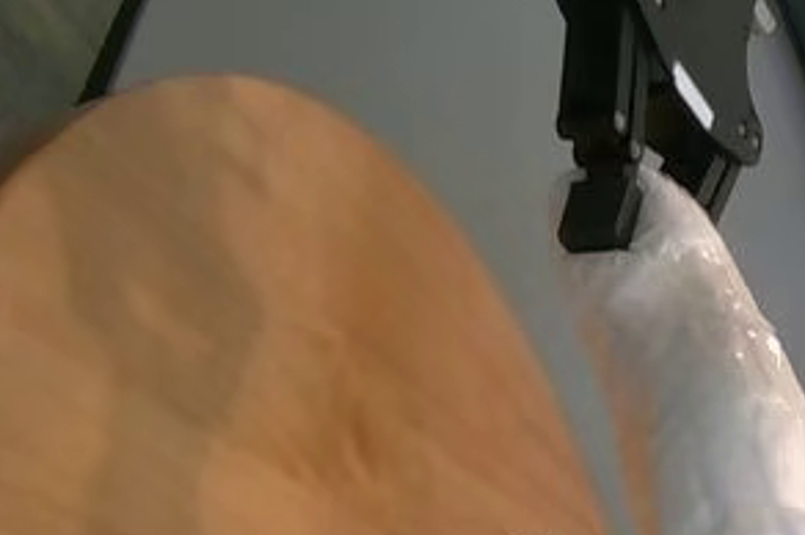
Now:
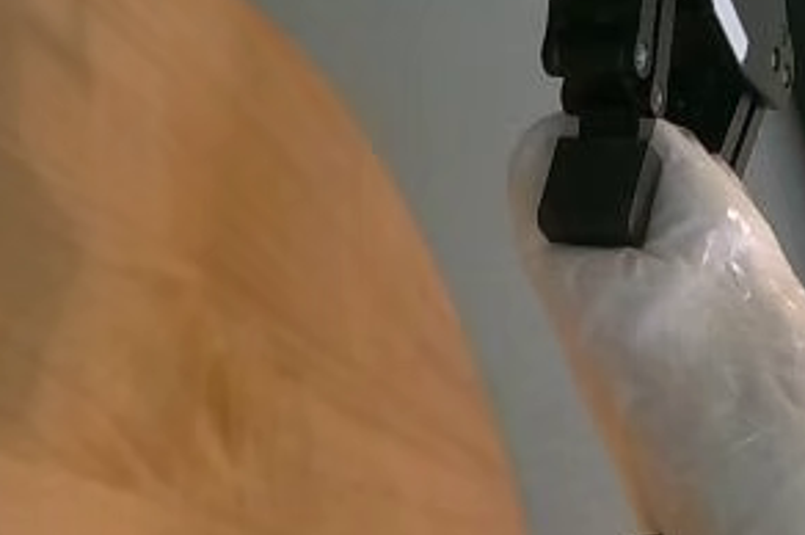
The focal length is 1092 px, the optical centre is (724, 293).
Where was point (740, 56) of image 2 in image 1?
[706, 124]
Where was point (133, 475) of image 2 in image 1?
[301, 472]
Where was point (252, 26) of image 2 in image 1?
[376, 157]
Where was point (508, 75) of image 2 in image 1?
hidden
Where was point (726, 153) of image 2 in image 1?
[703, 195]
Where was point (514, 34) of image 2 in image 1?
hidden
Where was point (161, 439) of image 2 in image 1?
[320, 451]
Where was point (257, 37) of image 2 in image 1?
[381, 165]
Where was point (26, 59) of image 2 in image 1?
[223, 176]
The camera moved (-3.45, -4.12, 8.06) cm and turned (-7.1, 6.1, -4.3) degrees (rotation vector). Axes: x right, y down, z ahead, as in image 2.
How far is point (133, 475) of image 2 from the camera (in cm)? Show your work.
Match in image 1: (301, 472)
Lens distortion: small
With the camera's turn undone = (301, 472) rotated by (7.1, -6.1, 4.3) degrees = (159, 303)
Disparity in y = 303 - 475 = -172 px
Pixels from centre = 303 - 293 = 10 px
Depth = (focal length * move down - pixels from centre * move ahead) / disparity = (1092 * (-4.12) - 10 * 8.06) / (-172) = (-4499.04 - 80.6) / (-172) = -4579.64 / (-172) = 26.6 cm
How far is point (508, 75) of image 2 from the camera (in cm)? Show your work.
Match in image 1: hidden, so can't triangulate
Estimated depth ≈ 99.9 cm
